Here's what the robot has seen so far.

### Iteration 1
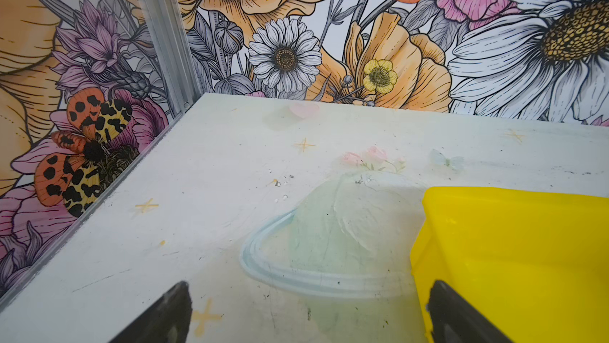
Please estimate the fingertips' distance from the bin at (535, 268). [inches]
9.2 in

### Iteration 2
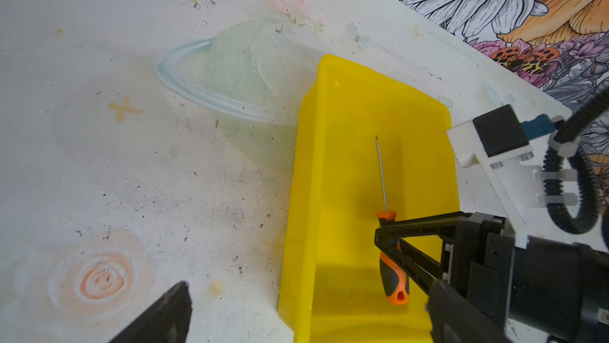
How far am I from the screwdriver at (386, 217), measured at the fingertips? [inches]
6.6 in

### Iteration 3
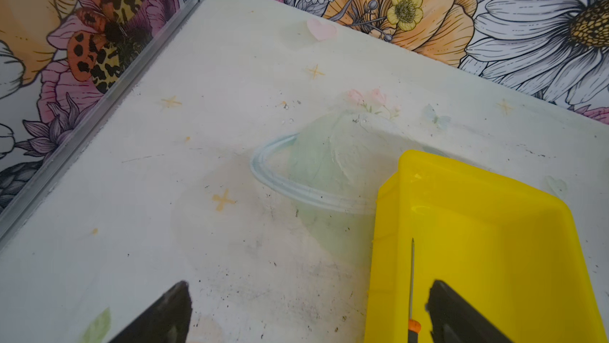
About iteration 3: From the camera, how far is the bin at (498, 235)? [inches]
11.4 in
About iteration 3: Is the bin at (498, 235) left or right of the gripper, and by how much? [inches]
right 8.9 in
